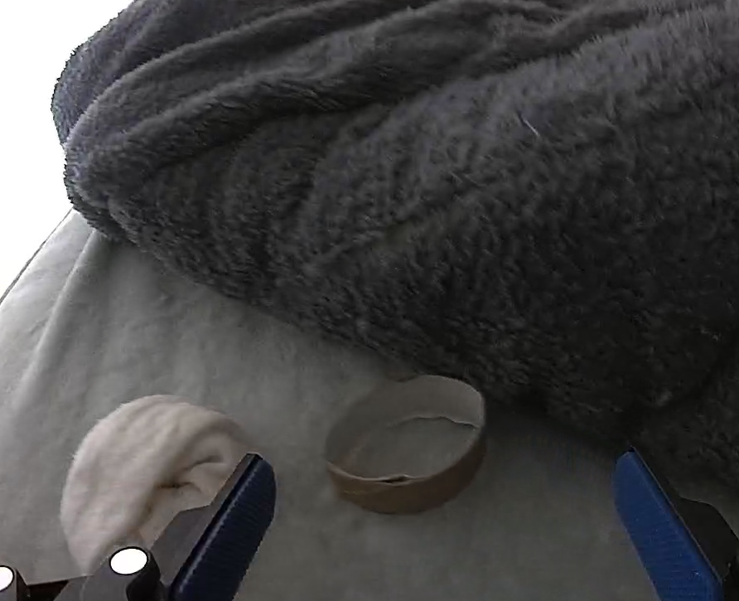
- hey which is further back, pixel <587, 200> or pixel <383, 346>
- pixel <383, 346>
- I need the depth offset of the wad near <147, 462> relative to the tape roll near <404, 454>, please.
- approximately -2.9 cm
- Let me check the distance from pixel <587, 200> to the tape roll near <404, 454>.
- approximately 10.7 cm
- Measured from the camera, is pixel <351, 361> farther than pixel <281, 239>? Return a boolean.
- true
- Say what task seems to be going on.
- Probably picking up small items from a bed.
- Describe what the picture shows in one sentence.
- A gripper with blue-padded fingers is held over a pale grey fabric surface with a brownish ring, a bunched-up whitish cloth item and a large fluffy dark grey blanket.
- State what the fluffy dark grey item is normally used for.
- It looks like a blanket, which is used to keep someone warm.
